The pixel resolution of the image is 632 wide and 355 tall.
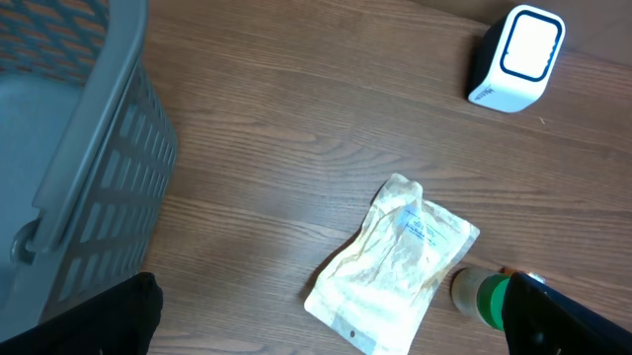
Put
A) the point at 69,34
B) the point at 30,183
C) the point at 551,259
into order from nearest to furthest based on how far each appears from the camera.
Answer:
the point at 69,34, the point at 30,183, the point at 551,259

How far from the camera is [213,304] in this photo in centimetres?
40.7

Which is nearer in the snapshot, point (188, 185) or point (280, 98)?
point (188, 185)

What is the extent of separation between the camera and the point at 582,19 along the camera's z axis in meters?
0.481

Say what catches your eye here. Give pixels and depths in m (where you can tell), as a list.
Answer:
- beige pouch (396, 261): 0.419 m
- green-lidded jar (485, 295)
- grey mesh basket (89, 148)
- white scanner (518, 57): 0.438 m

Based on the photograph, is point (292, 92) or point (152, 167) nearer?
point (152, 167)

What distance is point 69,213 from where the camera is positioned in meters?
0.154

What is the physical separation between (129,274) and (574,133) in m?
0.669

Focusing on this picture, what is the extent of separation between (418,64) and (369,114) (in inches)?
4.61

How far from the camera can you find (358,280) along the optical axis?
412 mm

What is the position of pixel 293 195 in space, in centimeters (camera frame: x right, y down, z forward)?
(-3.2, 2.3, 44.0)

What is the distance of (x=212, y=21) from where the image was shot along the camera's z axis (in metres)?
0.458

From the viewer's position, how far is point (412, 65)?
1.618 ft

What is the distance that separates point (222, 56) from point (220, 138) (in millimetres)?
120

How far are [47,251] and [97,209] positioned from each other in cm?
7.6

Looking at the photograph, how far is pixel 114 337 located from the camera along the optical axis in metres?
0.079

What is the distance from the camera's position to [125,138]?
0.234 meters

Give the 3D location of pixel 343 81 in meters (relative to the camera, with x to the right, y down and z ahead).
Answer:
(0.038, -0.144, 0.473)
